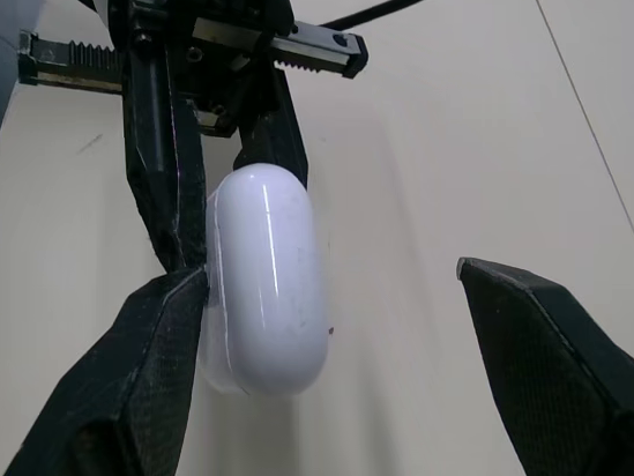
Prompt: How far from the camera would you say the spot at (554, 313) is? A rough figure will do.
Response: approximately 73 mm

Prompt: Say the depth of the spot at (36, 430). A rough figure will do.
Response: approximately 55 mm

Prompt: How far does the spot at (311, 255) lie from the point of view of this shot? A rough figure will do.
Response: approximately 101 mm

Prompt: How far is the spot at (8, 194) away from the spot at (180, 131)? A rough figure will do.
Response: approximately 138 mm

